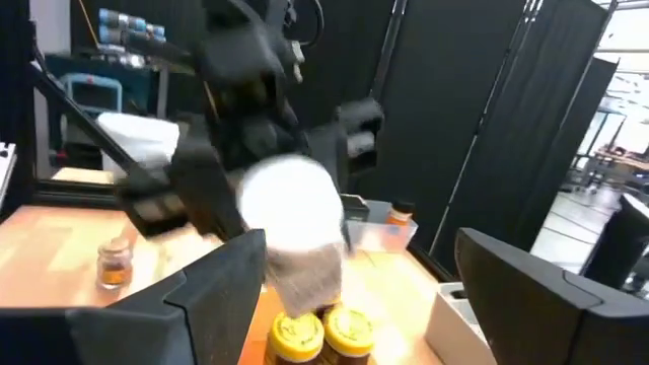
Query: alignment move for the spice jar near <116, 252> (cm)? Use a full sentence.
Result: You point straight at the spice jar near <116, 252> after moving 28.1 centimetres to the left and 17.3 centimetres down.
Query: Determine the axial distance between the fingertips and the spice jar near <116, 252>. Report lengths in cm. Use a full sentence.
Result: Measured along the approach axis, the fingertips are short of the spice jar near <116, 252> by 26.3 centimetres.
